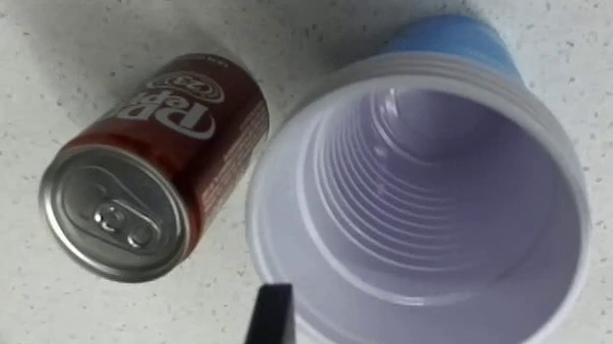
To grasp the dark red Dr Pepper can, the gripper must open about 0.054 meters.
